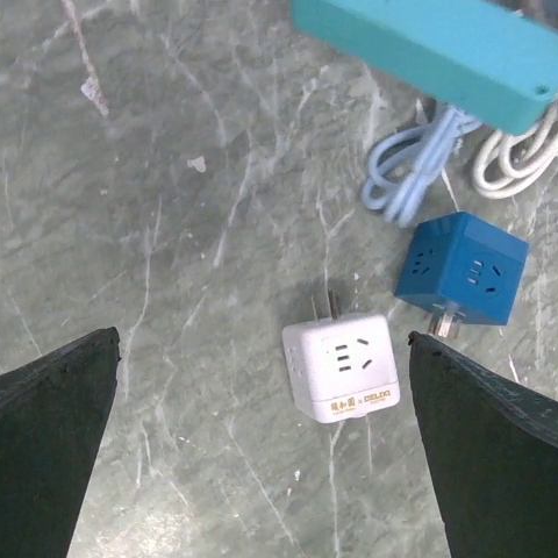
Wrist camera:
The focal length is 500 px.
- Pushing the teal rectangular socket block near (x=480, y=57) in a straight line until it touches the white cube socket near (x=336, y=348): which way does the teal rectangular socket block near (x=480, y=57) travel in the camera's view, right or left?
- left
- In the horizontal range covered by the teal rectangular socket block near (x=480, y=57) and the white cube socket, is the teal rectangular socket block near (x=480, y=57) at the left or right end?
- right
